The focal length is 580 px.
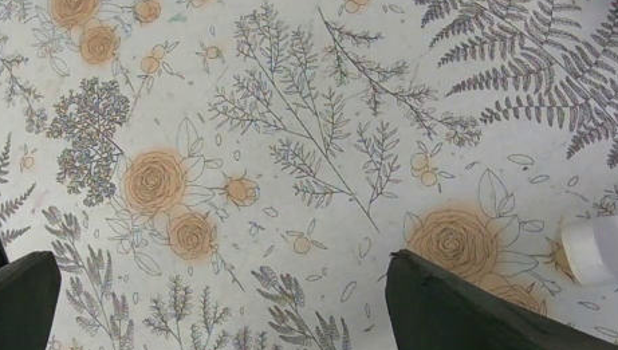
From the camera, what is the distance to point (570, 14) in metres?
0.33

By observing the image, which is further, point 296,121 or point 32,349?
point 296,121

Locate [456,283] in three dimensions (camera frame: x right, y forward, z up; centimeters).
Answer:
(2.9, 12.1, -2.2)

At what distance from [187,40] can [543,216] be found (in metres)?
0.23

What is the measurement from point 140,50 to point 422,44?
0.571 ft

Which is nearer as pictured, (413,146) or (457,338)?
(457,338)

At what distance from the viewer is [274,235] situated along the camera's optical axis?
325 millimetres

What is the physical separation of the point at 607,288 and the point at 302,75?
0.625ft

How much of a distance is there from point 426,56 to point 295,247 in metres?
0.13

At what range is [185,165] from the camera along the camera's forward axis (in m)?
0.34

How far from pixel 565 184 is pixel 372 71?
4.55 inches

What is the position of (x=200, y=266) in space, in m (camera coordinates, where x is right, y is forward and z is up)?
(-0.063, 0.326, -0.052)

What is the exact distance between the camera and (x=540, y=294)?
300 mm

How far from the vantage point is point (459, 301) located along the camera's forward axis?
0.11m

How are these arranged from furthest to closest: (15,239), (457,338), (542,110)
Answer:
(15,239) > (542,110) > (457,338)

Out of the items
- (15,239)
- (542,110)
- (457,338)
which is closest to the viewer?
(457,338)

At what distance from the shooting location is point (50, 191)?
352mm

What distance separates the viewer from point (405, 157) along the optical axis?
32.6cm

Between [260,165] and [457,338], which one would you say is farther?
[260,165]

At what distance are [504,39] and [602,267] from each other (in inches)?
5.18

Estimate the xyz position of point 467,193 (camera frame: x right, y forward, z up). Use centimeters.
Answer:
(8.1, 31.7, -1.0)

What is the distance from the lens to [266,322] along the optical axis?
31.3cm

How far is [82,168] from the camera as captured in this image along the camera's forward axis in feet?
1.16
